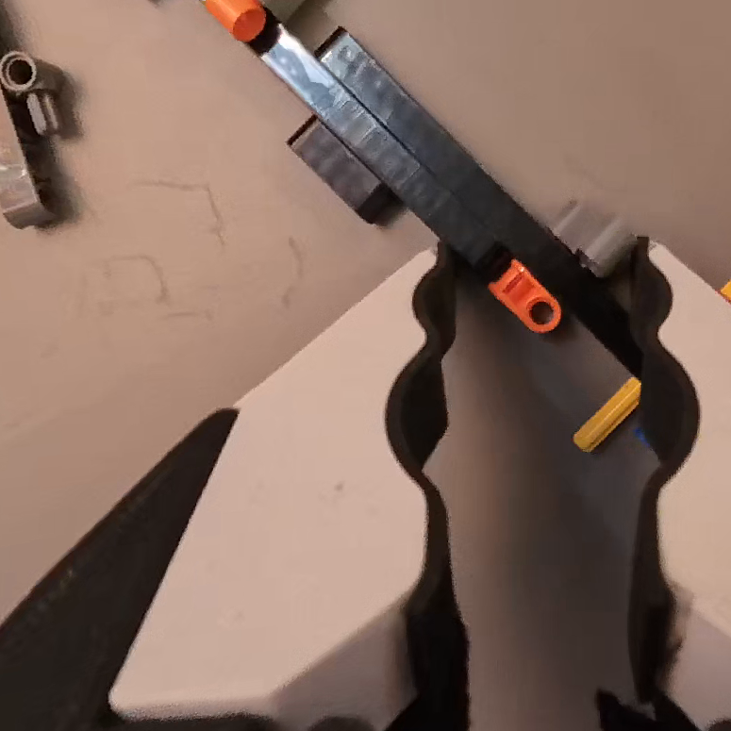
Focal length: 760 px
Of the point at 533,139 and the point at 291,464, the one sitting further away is the point at 533,139.
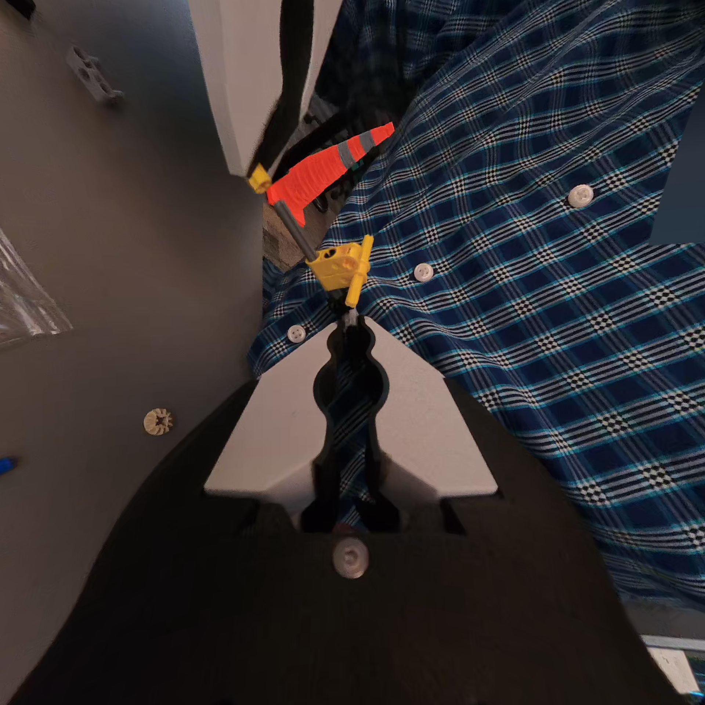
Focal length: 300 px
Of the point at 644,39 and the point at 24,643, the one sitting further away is the point at 644,39.
